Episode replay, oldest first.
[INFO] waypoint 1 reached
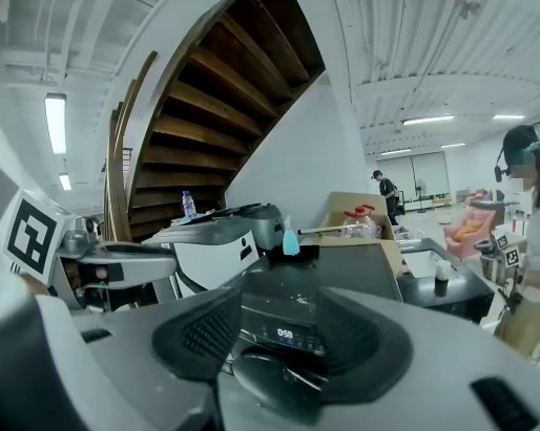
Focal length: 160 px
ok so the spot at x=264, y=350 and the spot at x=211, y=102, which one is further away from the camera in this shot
The spot at x=211, y=102

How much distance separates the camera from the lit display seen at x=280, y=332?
Approx. 37.0 cm

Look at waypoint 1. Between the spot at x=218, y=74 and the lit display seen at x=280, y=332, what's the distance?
Approx. 144.1 cm

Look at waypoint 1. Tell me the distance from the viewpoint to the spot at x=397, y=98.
Approx. 187.4 cm

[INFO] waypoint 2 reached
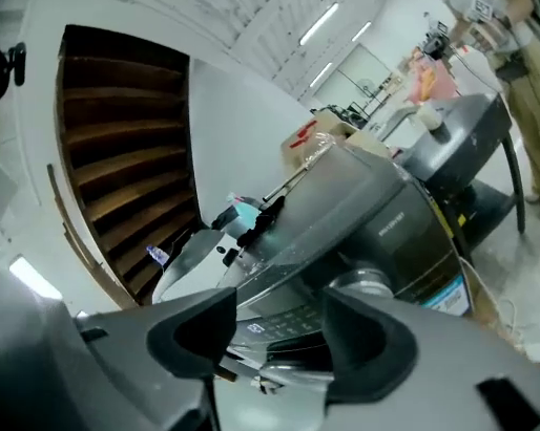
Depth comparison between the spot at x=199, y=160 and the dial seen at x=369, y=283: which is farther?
The spot at x=199, y=160

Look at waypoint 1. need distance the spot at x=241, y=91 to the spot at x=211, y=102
Approx. 25.9 cm

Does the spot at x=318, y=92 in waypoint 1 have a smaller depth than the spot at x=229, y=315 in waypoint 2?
No

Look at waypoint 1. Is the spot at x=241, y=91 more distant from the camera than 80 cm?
Yes

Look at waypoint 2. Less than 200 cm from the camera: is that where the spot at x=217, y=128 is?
Yes

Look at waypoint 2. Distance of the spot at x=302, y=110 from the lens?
Approx. 175.4 cm

